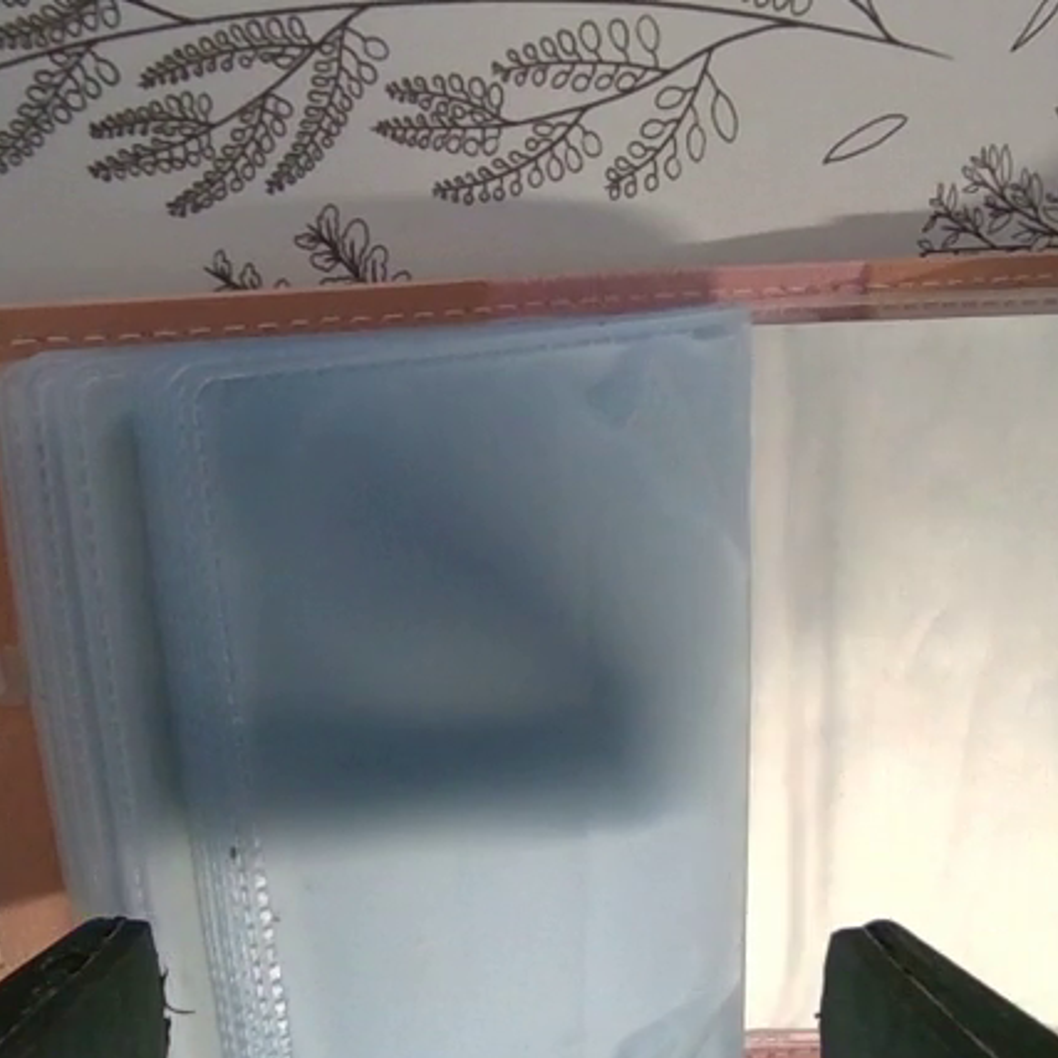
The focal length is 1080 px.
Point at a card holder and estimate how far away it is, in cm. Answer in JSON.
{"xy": [382, 543], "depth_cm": 9.5}
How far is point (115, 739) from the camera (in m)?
0.098
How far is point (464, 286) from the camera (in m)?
0.108
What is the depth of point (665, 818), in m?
0.113
